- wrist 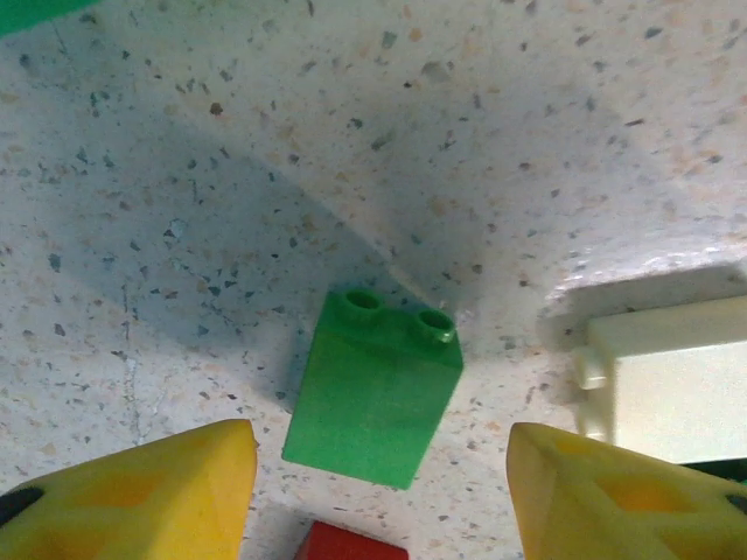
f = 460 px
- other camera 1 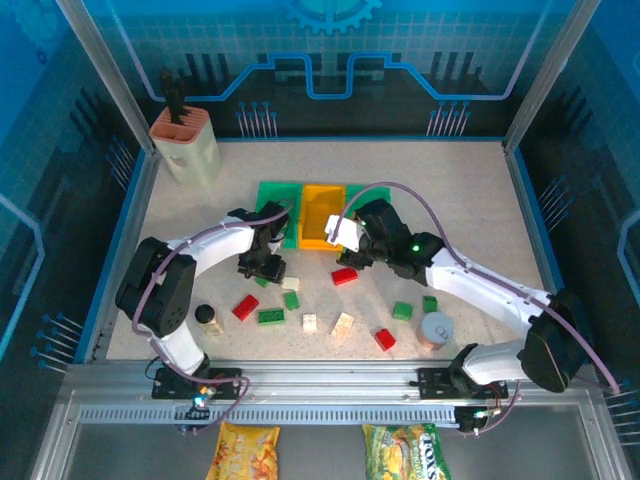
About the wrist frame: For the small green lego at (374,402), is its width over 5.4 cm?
No.
